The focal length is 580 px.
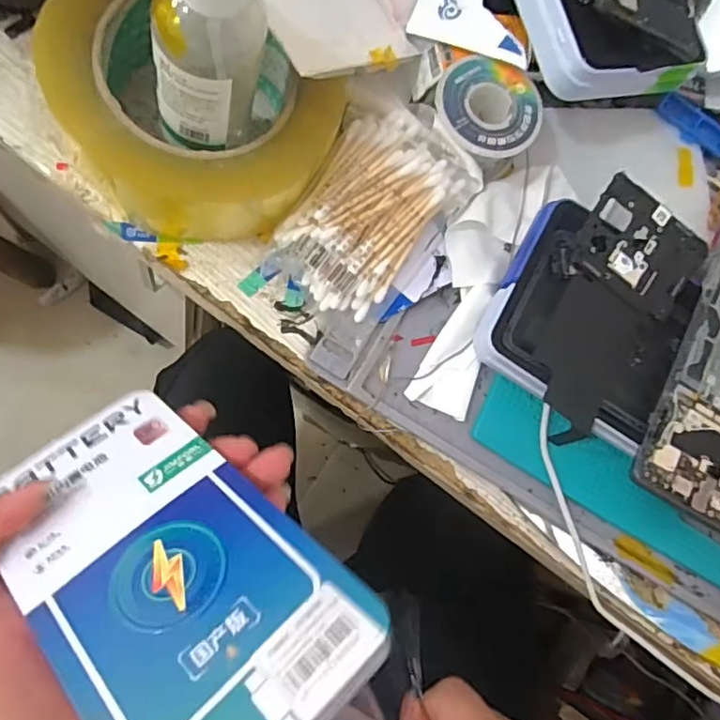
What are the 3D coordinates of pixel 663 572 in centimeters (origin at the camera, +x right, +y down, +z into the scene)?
(16.0, 11.2, 31.2)

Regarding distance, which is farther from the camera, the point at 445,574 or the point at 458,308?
the point at 445,574

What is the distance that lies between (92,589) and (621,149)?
35.1 centimetres

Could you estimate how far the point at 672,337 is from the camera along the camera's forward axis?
12.07 inches

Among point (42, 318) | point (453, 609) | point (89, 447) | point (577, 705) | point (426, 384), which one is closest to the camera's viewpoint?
point (89, 447)

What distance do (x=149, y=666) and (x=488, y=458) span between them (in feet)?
0.584

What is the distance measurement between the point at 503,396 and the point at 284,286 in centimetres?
12.3

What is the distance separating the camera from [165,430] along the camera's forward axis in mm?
263

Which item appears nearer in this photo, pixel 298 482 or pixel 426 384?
pixel 426 384

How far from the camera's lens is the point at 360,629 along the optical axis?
0.623 feet

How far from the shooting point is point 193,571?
0.690 feet

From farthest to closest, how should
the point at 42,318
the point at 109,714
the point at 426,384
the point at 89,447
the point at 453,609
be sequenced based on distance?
the point at 42,318 > the point at 453,609 > the point at 426,384 > the point at 89,447 > the point at 109,714

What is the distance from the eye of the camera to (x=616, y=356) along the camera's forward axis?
0.300 meters

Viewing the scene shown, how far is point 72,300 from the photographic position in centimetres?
94.1

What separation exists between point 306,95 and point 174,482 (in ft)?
0.574

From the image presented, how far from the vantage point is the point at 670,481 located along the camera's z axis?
0.284 metres

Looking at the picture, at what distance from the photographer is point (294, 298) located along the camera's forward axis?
28.6 centimetres

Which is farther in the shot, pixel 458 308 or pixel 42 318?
pixel 42 318

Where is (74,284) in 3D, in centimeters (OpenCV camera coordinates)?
(-47.0, -12.3, 94.4)

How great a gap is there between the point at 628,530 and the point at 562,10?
0.849 feet

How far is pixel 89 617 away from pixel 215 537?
0.050m

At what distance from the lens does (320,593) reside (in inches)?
7.85

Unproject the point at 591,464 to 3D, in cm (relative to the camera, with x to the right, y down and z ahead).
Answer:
(12.0, 5.4, 30.7)
